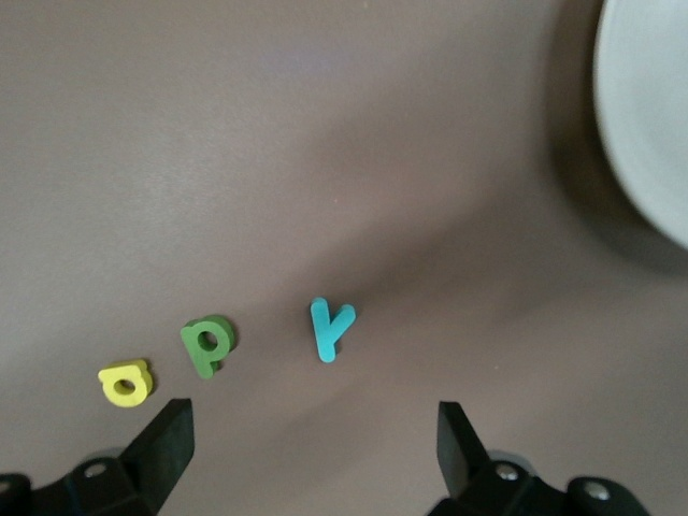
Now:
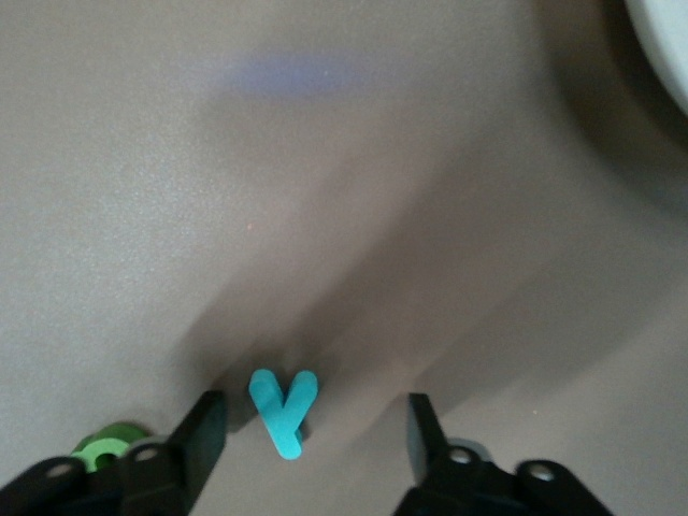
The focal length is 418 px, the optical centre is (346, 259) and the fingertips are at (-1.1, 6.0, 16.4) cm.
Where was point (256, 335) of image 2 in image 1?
[322, 274]
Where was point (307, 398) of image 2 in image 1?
[346, 322]
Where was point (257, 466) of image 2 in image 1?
[302, 364]
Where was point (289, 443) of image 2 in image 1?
[328, 350]
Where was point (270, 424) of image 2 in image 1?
[318, 334]
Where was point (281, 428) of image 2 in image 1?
[325, 339]
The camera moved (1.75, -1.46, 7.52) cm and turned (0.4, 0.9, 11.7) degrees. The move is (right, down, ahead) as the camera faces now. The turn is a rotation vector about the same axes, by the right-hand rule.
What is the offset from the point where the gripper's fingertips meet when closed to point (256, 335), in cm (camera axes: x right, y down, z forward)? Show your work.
Match in image 1: (322, 274)
Lens distortion: small
Corrected for the turn = (322, 274) rotated by (-0.4, -0.9, -11.7) degrees = (319, 282)
Parallax in x = 319 - 256 = 63 px
Pixels from centre = 319 - 346 = -27 px
Depth = (focal length · move right - pixels from centre · move ahead) / parallax = (418 · 1.75 - (-27) · 7.52) / 63 = (731.5 - (-203.04)) / 63 = 934.54 / 63 = 14.8 cm
Right of the camera = (x - centre x) · depth / focal length = (256 - 346) · 14.8 / 418 = -3.2 cm
Down from the camera = (y - centre y) · depth / focal length = (335 - 259) · 14.8 / 418 = 2.7 cm
From the fingertips = (right, down, depth) - fingertips = (-3.2, 2.7, 14.8) - (-1.1, 6.0, 16.4) = (-2.1, -3.3, -1.6) cm
Between the fingers? no
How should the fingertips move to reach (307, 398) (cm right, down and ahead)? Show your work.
Match in image 1: (346, 322)
Lens distortion: small
Corrected for the turn = (346, 322) rotated by (-0.4, -0.9, -11.7) degrees = (353, 324)
Parallax in y = 324 - 398 = -74 px
Pixels from centre = 324 - 259 = 65 px
Depth = (focal length · move down - pixels from centre · move ahead) / parallax = (418 · (-1.46) - 65 · 7.52) / (-74) = (-610.28 - 488.8) / (-74) = -1099.08 / (-74) = 14.9 cm
Right of the camera = (x - centre x) · depth / focal length = (307 - 346) · 14.9 / 418 = -1.4 cm
Down from the camera = (y - centre y) · depth / focal length = (398 - 259) · 14.9 / 418 = 5.0 cm
From the fingertips = (right, down, depth) - fingertips = (-1.4, 5.0, 14.9) - (-1.1, 6.0, 16.4) = (-0.3, -1.0, -1.5) cm
Between the fingers? maybe
